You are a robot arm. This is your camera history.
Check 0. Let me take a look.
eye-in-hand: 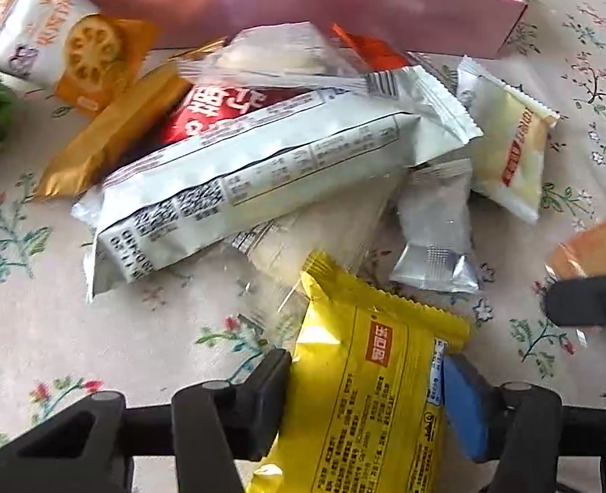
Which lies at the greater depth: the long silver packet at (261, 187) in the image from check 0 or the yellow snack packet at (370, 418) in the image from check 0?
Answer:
It would be the long silver packet.
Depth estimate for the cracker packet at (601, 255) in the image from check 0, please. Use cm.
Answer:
Around 17.1 cm.
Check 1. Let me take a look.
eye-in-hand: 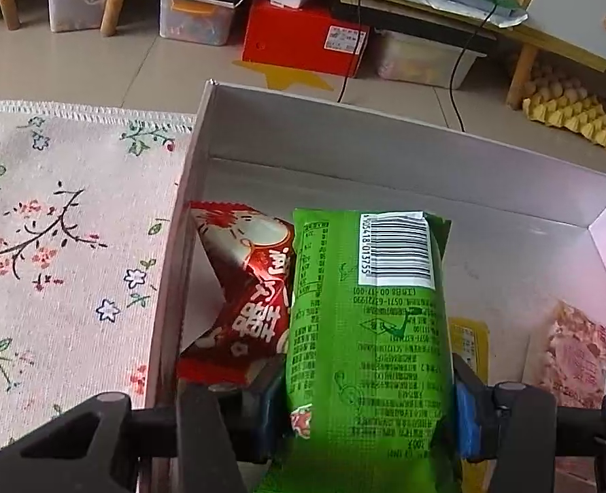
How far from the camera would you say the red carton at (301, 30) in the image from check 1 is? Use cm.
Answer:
Close to 86.5 cm.
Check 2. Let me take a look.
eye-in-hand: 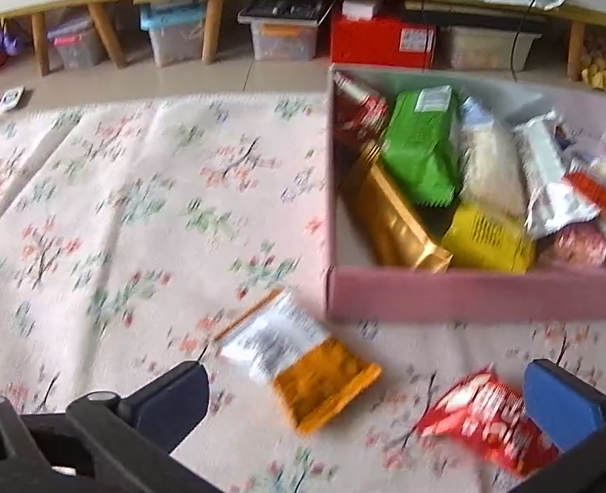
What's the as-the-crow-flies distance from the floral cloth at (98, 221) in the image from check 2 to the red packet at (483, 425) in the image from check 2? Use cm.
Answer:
Straight line: 26.0 cm.
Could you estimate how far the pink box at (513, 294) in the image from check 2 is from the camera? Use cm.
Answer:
It's about 24.3 cm away.
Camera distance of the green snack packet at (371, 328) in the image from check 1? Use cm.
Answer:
Its depth is about 12.6 cm.
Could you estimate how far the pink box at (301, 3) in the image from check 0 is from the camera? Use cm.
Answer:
The pink box at (301, 3) in the image from check 0 sits about 22.5 cm away.
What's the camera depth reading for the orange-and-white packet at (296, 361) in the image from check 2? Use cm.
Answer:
I'd say 23.8 cm.
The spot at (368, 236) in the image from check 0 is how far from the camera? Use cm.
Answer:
Close to 17.9 cm.
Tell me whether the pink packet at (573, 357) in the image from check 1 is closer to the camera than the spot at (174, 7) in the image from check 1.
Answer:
yes
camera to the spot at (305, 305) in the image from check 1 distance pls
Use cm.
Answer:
Estimated at 13.4 cm.
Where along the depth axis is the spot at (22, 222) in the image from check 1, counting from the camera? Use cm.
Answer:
19.9 cm, roughly.
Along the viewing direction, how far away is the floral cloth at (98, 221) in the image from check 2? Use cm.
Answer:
About 31.7 cm from the camera.
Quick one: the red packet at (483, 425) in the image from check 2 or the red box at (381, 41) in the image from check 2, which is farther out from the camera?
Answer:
I think the red box.
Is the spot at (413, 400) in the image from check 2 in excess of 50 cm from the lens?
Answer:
no
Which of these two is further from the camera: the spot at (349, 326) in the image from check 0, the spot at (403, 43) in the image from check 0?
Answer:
The spot at (403, 43) in the image from check 0 is the more distant one.
